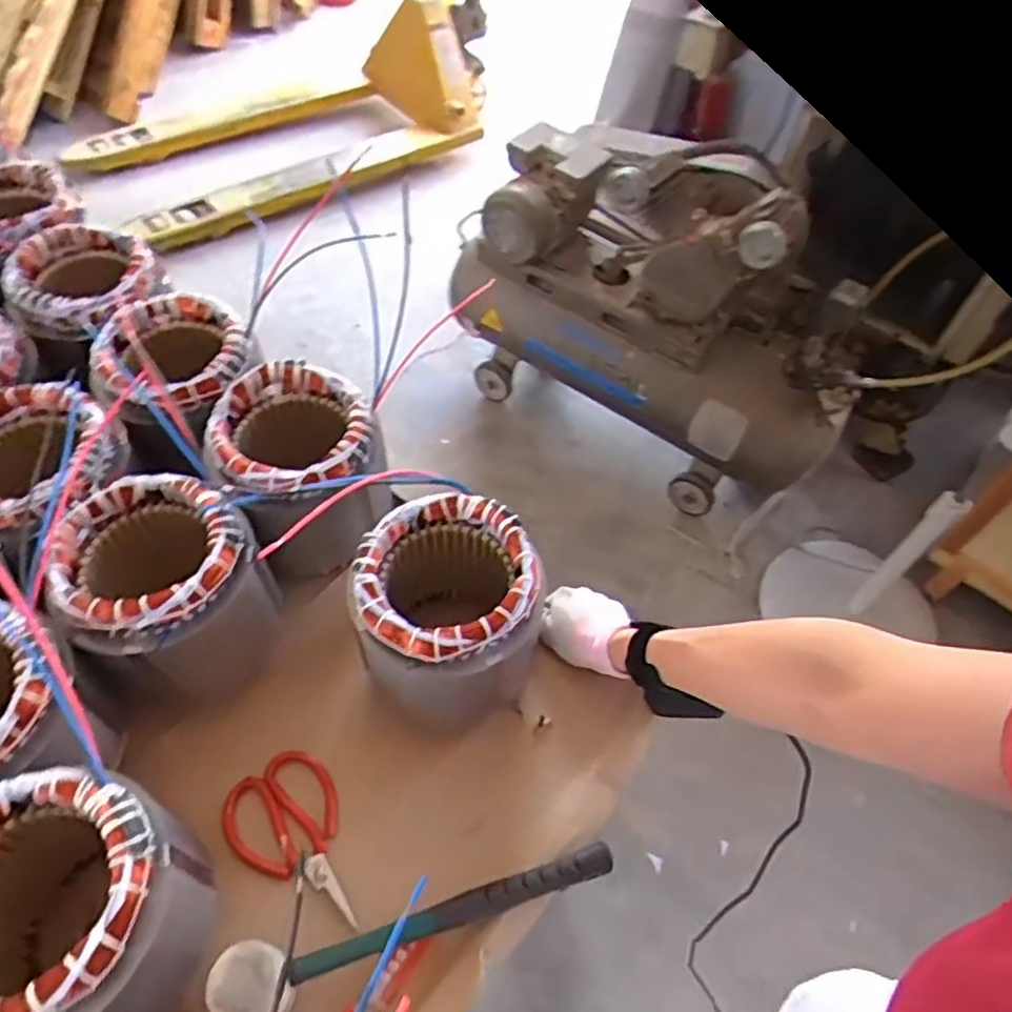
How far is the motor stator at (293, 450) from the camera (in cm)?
69.4
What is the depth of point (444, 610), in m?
0.54
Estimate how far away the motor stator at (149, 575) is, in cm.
61.4
